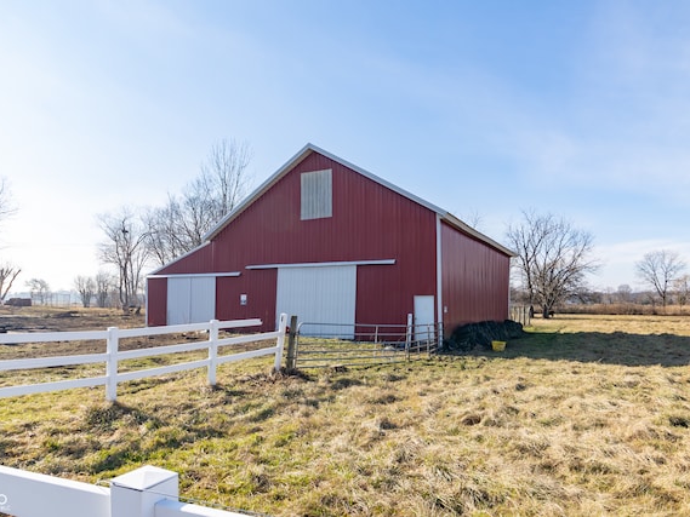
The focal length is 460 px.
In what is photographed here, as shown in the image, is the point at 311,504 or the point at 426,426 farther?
the point at 426,426

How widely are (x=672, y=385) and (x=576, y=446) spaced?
4916 millimetres

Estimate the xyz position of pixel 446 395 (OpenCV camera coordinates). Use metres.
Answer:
(1.63, 2.19, 7.32)

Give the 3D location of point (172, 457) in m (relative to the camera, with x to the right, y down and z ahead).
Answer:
(-1.67, 1.93, 4.55)

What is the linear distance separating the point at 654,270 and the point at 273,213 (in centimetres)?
6744

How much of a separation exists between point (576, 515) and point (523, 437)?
1.69 meters

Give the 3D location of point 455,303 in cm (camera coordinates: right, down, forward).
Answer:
(386, 157, 1601)

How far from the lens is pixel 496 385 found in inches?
320

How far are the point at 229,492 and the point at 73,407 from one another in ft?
12.2

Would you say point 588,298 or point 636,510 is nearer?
point 636,510

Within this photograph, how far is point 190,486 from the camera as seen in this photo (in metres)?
3.90

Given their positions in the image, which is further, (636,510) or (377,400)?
(377,400)

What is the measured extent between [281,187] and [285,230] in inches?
66.8

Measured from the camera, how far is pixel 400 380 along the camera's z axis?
8.77 meters

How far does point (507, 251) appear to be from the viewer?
76.4ft

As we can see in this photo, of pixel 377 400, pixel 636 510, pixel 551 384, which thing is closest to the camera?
pixel 636 510

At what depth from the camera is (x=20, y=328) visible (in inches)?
871

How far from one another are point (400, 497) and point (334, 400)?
3.38m

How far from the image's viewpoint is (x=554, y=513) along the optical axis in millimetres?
3341

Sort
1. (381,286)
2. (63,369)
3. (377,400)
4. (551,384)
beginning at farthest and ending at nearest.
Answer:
1. (381,286)
2. (63,369)
3. (551,384)
4. (377,400)

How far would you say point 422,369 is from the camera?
10.2m

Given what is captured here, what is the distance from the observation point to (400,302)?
1496 cm

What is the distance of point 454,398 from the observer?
23.0 feet
